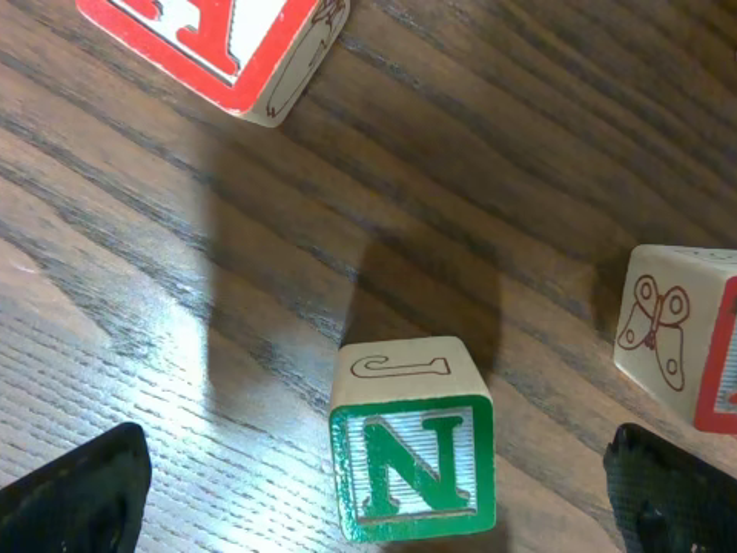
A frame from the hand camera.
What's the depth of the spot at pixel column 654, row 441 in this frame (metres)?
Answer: 0.083 metres
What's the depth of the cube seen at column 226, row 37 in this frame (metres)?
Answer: 0.073 metres
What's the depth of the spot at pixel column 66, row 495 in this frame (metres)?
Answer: 0.074 metres
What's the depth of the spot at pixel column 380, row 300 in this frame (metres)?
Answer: 0.115 metres
